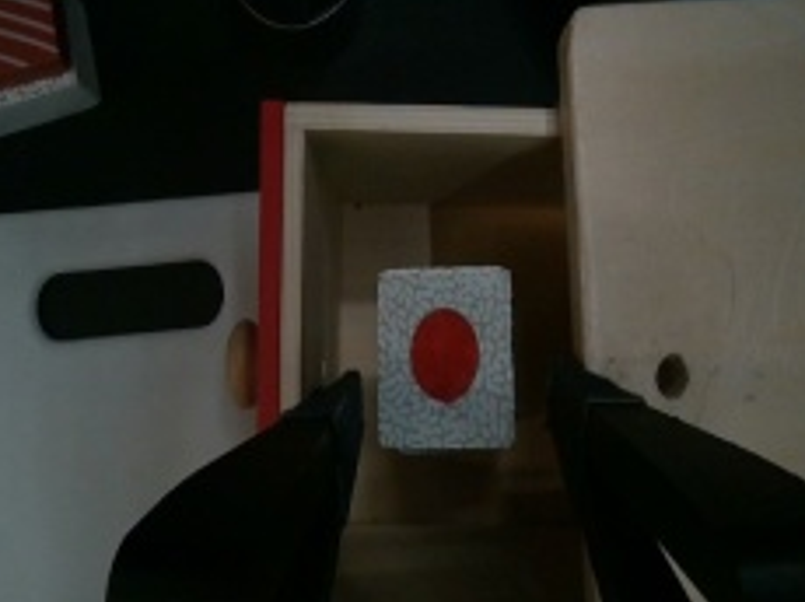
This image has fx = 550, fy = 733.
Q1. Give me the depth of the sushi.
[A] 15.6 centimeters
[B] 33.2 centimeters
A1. A

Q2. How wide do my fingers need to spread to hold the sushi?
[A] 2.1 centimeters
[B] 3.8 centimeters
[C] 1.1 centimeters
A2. B

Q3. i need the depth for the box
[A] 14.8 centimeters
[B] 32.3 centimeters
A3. A

